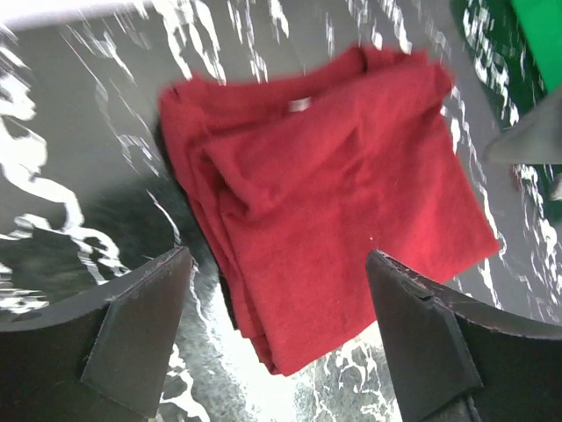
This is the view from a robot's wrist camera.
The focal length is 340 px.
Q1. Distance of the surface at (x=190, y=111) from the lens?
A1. 22.5 cm

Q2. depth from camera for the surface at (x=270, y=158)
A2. 21.9 cm

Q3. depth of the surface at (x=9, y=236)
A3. 20.4 cm

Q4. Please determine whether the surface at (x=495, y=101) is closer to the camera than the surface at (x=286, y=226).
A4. No

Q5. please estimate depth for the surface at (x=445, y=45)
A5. 37.1 cm

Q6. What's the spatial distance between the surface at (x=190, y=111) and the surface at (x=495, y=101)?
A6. 36.3 cm

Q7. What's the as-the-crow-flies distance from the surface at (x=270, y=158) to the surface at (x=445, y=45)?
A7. 28.3 cm

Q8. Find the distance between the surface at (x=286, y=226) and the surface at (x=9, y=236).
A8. 17.3 cm

